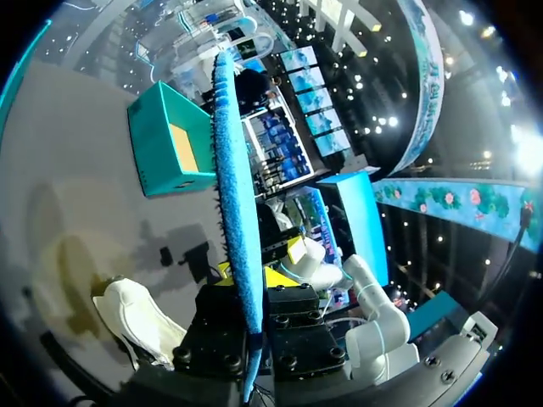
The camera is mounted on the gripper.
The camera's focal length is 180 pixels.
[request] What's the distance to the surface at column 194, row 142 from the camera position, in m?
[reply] 0.719 m
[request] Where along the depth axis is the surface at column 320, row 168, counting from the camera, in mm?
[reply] 5869 mm
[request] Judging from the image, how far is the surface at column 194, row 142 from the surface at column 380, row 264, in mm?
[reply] 2978 mm
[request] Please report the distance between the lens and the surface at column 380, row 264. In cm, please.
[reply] 234.4 cm
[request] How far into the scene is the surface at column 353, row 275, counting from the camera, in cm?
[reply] 61.1 cm
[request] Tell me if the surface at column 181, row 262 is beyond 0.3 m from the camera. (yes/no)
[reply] Yes
